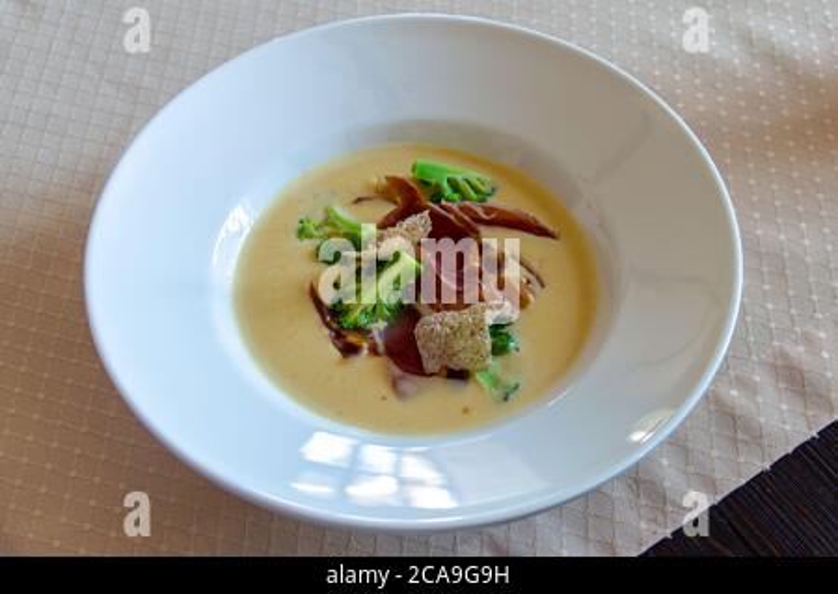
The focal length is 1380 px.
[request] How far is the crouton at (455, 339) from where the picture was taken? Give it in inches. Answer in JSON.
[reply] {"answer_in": 21.6}
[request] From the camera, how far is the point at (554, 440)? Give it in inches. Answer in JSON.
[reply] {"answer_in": 20.4}
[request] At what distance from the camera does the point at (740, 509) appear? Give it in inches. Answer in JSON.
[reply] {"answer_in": 21.0}
